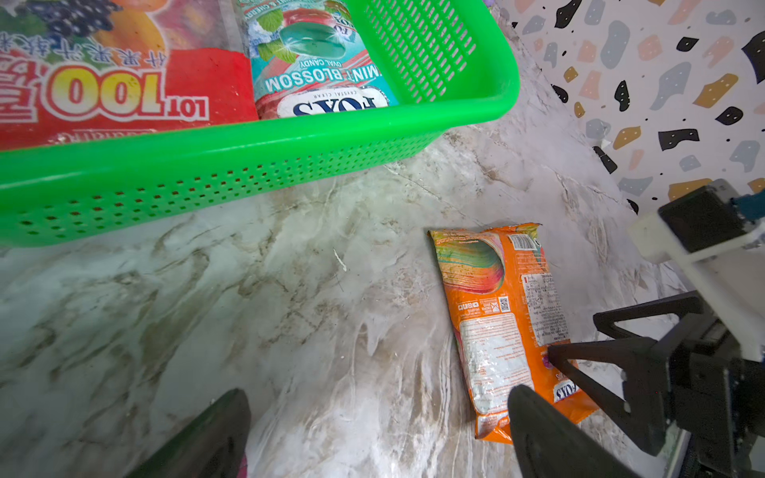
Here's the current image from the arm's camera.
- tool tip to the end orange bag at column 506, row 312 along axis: 0.11 m
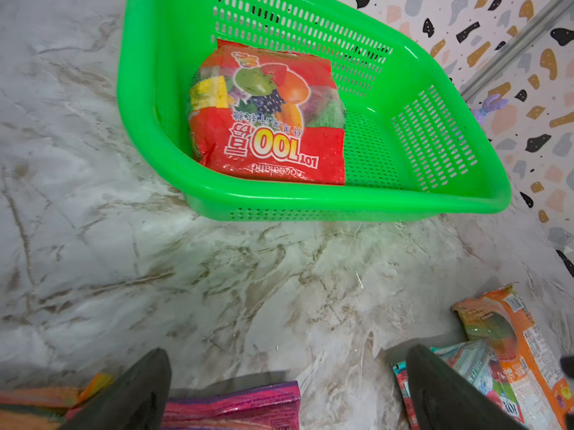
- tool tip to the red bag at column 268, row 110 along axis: 0.17 m
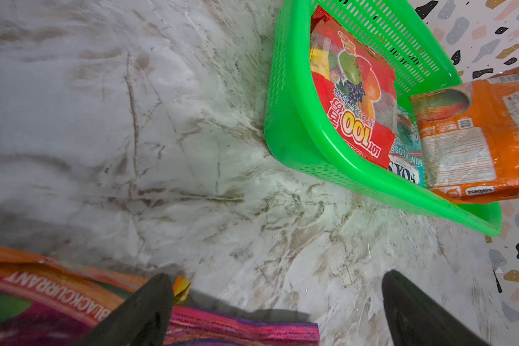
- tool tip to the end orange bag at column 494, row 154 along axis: 0.15 m
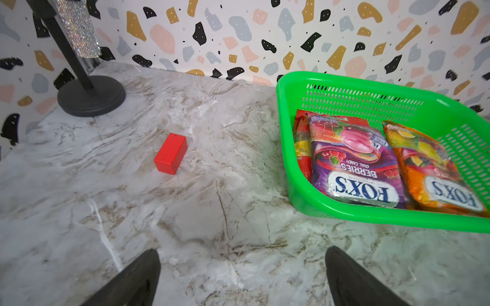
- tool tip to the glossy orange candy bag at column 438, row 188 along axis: 0.13 m
